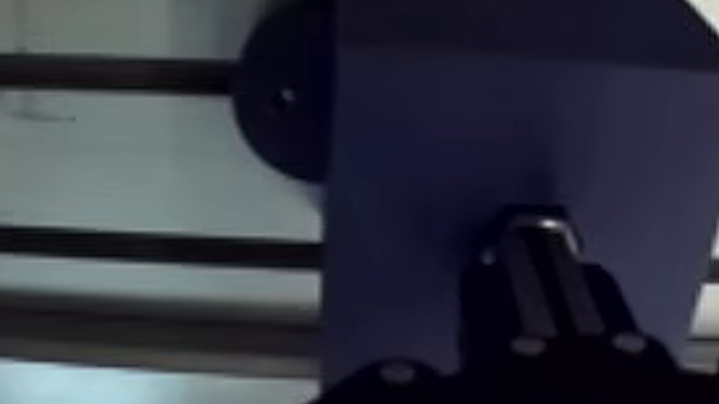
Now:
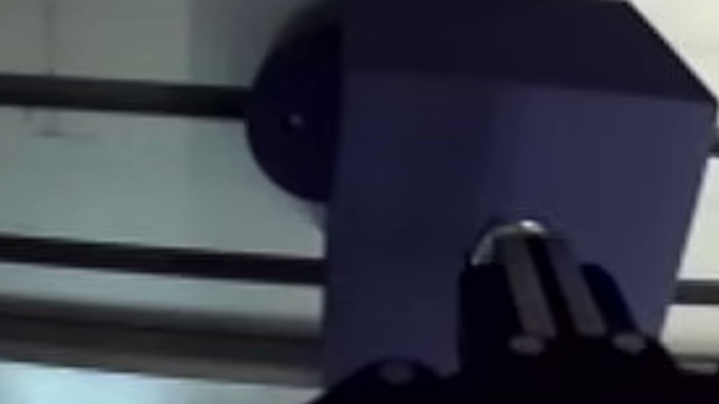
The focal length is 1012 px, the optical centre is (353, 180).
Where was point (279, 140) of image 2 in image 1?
[270, 117]
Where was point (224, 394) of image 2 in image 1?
[220, 389]
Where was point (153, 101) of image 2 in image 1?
[136, 77]
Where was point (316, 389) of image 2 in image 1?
[315, 385]
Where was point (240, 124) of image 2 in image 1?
[227, 101]
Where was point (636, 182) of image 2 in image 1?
[664, 163]
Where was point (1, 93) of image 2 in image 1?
out of view
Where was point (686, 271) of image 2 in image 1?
out of view
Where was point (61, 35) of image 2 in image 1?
[35, 10]
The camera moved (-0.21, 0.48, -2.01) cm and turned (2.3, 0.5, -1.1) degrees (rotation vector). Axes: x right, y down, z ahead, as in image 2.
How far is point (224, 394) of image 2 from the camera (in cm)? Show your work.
Same point in image 1: (220, 389)
Lens distortion: small
Without the rotation = (220, 389) rotated by (-2.3, -0.5, 1.1) degrees = (205, 429)
Shift in y = 429 - 394 = 35 px
Pixels from centre = 429 - 180 = 249 px
Depth = (focal length * move down - pixels from centre * move ahead) / shift = (1012 * 0.48 - 249 * (-2.01)) / 35 = (485.76 - (-500.49)) / 35 = 986.25 / 35 = 28.2 cm
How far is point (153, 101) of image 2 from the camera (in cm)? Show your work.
Same point in image 1: (136, 77)
Lens distortion: small
Without the rotation = (136, 77) rotated by (-2.3, -0.5, 1.1) degrees = (129, 114)
Shift in x = 129 - 153 = -24 px
Pixels from centre = 129 - 353 = -224 px
Depth = (focal length * move right - pixels from centre * move ahead) / shift = (1012 * (-0.21) - (-224) * (-2.01)) / (-24) = (-212.52 - 450.24) / (-24) = -662.76 / (-24) = 27.6 cm
